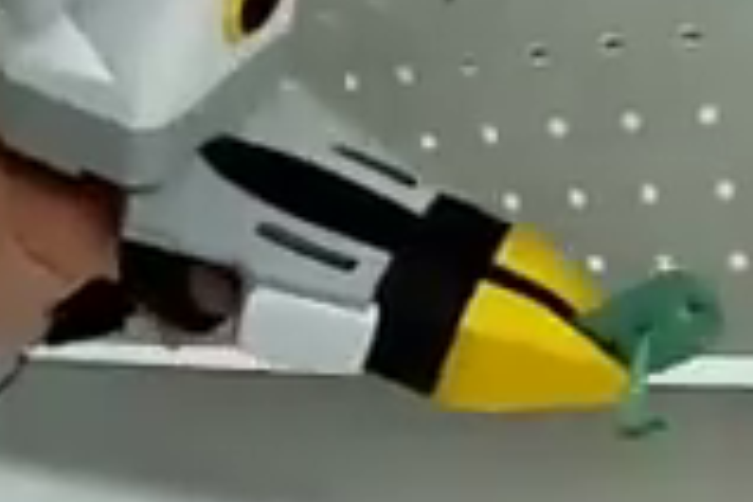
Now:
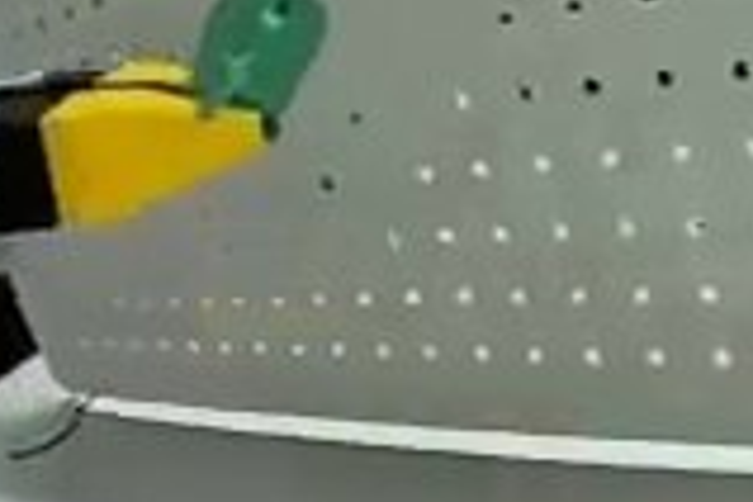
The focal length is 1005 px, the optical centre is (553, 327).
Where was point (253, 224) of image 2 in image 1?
hidden
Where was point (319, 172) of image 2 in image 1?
hidden
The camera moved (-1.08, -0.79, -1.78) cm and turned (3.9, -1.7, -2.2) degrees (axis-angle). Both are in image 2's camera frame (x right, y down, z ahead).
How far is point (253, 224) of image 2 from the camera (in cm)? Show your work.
Same point in image 1: hidden, so can't triangulate
Depth by eye ≈ 43.1 cm
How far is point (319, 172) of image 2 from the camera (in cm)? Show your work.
Same point in image 1: hidden, so can't triangulate
Depth by eye ≈ 39.7 cm
